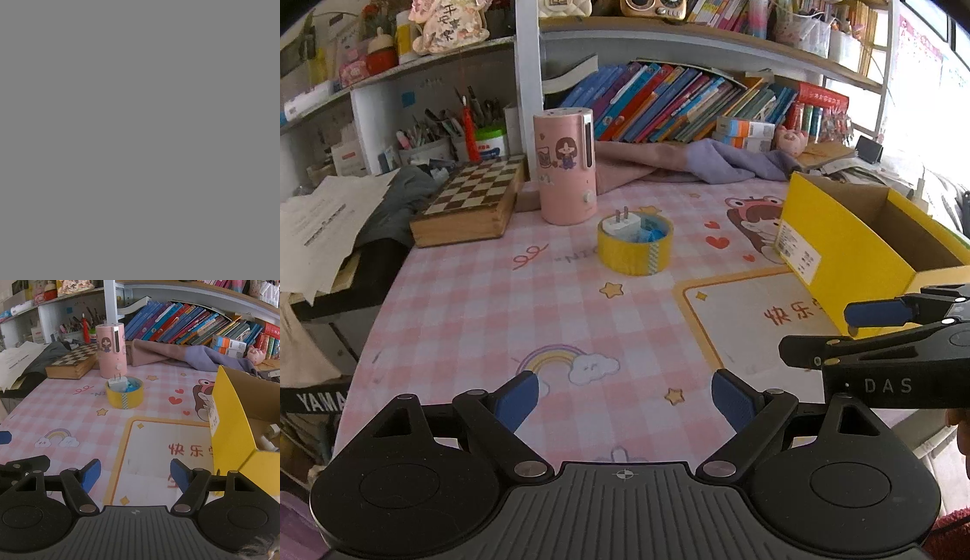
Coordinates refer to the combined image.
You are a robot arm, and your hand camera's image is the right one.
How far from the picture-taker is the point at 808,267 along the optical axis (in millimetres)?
359

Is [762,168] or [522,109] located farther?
[762,168]

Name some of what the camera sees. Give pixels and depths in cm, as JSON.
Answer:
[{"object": "yellow tape roll", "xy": [634, 250], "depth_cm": 35.5}, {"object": "white plug adapter", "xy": [623, 225], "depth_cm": 36.8}, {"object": "pink cylinder", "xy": [565, 166], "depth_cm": 40.3}, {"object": "wooden chessboard box", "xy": [469, 203], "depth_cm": 42.2}, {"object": "open yellow cardboard box", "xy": [854, 254], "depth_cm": 27.6}]

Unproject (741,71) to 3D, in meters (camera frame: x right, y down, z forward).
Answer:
(0.333, -0.665, 0.730)

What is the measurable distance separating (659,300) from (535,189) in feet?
1.169

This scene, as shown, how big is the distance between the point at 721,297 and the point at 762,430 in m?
0.289

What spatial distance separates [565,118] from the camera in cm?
36.1

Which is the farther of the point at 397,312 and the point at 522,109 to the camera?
the point at 522,109

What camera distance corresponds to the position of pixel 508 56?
0.631 meters

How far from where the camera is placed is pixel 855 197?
39.1cm

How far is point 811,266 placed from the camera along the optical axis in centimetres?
35.2

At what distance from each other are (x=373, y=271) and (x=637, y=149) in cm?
49.9

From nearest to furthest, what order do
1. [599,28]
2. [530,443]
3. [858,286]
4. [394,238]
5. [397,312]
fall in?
[530,443] → [858,286] → [397,312] → [394,238] → [599,28]

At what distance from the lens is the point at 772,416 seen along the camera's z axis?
3.10 inches

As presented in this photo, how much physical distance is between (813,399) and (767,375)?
0.168 ft

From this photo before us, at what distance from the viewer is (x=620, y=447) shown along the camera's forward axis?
22.3cm

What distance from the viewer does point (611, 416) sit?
0.795ft

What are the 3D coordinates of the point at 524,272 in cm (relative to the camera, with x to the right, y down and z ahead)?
(-12.5, -3.0, 37.8)
